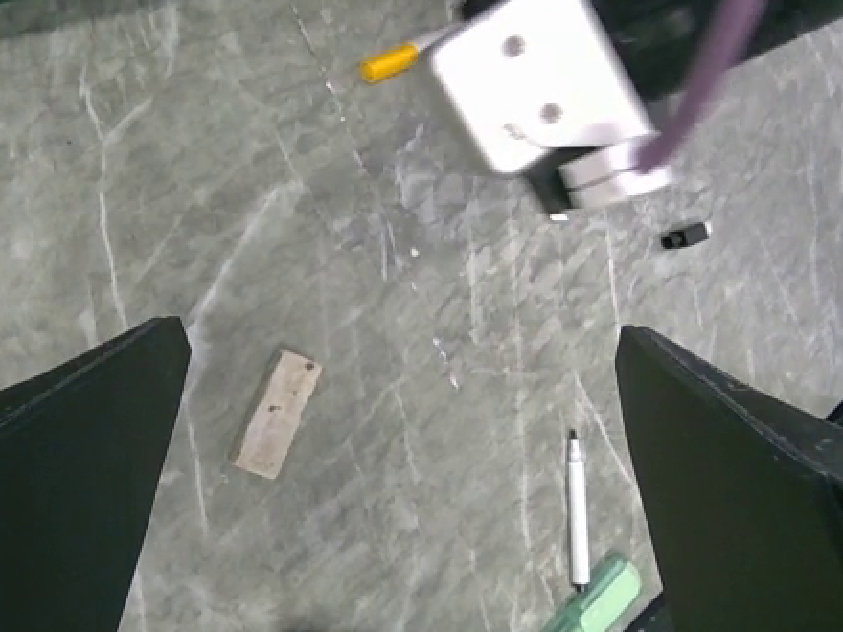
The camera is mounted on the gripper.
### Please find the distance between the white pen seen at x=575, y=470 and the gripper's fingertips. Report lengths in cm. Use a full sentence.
From the fingertips, the distance to the white pen seen at x=575, y=470 comes to 31 cm.

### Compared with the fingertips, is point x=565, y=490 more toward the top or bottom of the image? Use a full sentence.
Point x=565, y=490 is closer to the bottom edge than the fingertips.

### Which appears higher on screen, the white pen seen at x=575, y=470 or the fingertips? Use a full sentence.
In the shot, the fingertips appear higher than the white pen seen at x=575, y=470.

